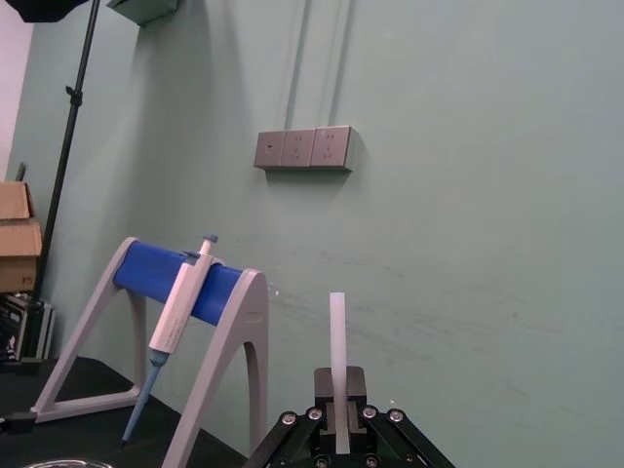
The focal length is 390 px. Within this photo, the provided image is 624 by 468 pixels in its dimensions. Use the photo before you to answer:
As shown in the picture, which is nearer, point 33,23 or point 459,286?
point 459,286

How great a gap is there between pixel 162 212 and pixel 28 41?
5.915ft

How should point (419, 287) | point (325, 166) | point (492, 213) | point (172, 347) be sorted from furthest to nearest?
point (325, 166), point (419, 287), point (492, 213), point (172, 347)

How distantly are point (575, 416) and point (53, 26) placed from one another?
2630 millimetres

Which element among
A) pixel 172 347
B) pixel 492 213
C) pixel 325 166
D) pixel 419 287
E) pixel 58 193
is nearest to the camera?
pixel 172 347

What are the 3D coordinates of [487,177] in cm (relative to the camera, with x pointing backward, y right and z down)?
(-65.1, 29.1, -10.6)

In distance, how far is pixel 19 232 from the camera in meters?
1.511

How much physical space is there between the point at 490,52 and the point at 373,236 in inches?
15.30

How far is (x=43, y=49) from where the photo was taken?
6.623ft

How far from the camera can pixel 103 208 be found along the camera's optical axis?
55.91 inches

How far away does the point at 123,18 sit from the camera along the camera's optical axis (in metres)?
1.515

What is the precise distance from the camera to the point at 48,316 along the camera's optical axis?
1467 mm

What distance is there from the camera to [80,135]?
1.621 meters

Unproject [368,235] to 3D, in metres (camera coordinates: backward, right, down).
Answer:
(-0.769, 0.104, -0.010)

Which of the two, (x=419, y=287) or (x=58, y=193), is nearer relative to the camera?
(x=419, y=287)

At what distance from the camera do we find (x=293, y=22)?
3.145ft

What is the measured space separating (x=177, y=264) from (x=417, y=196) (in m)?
0.442

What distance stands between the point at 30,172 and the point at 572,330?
2.351m

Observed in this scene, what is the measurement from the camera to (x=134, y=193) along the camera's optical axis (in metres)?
1.307

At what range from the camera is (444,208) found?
68.8 cm

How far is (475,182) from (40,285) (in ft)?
3.545

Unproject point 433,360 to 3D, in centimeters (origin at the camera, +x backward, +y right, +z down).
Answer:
(-66.5, 20.4, 20.9)
